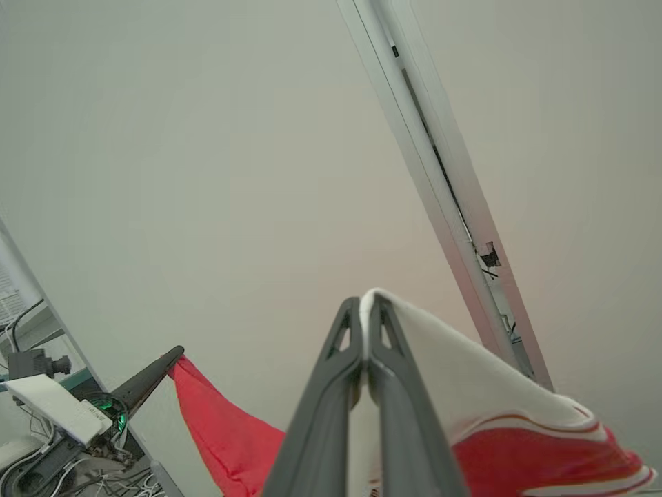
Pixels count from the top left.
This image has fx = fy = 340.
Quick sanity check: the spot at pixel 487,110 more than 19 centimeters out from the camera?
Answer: yes
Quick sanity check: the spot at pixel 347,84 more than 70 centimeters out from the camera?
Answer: no
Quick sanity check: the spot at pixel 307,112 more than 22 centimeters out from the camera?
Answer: yes
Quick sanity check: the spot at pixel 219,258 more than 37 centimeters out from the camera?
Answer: yes
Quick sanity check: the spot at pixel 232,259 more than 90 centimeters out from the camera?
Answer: no
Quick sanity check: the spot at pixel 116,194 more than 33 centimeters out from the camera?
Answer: yes
